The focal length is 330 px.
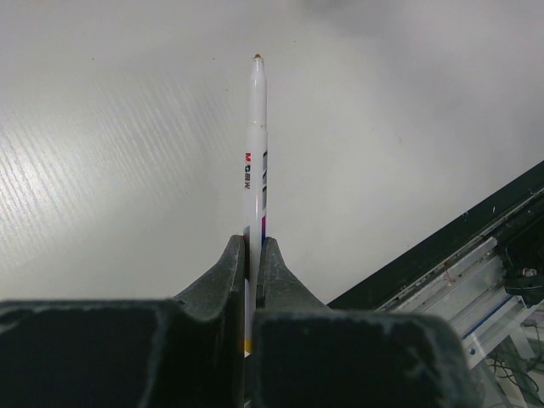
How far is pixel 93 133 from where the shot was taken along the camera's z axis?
23.3 cm

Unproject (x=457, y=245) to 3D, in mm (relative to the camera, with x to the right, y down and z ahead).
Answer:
(187, 39, 331)

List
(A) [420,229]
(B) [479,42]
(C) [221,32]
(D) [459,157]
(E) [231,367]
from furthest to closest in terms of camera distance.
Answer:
(B) [479,42], (D) [459,157], (A) [420,229], (C) [221,32], (E) [231,367]

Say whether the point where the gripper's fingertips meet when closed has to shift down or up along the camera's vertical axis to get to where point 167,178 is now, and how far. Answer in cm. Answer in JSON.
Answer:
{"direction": "up", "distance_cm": 3.9}

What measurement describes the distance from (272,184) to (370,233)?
0.323ft

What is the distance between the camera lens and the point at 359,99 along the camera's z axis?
0.310 m

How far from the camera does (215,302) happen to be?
80mm

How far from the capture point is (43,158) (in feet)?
0.725

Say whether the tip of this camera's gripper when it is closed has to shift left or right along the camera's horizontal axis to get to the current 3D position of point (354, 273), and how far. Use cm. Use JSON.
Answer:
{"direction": "right", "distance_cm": 7.0}

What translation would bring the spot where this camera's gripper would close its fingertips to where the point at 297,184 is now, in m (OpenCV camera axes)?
(0.021, -0.037, 0.128)

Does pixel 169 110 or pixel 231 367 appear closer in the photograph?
pixel 231 367

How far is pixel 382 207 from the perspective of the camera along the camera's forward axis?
11.86 inches

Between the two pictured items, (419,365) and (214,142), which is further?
(214,142)

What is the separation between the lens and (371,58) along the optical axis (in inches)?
12.65

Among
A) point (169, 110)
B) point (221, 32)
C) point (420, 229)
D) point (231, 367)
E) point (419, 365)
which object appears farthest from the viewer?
point (420, 229)

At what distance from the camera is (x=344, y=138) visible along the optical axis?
298 mm

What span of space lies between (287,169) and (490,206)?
0.233 meters

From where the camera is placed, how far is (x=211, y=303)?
79 millimetres

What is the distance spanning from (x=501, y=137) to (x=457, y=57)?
100mm

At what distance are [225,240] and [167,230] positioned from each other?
43 millimetres

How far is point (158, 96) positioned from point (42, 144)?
0.086 meters

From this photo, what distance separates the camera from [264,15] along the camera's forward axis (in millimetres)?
290

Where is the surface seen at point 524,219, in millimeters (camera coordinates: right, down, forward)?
(273, 15, 353)

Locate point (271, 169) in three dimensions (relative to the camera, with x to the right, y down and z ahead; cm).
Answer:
(0.0, -3.0, 27.2)

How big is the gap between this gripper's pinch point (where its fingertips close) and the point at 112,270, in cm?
13.5

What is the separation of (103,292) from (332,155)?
0.682 ft
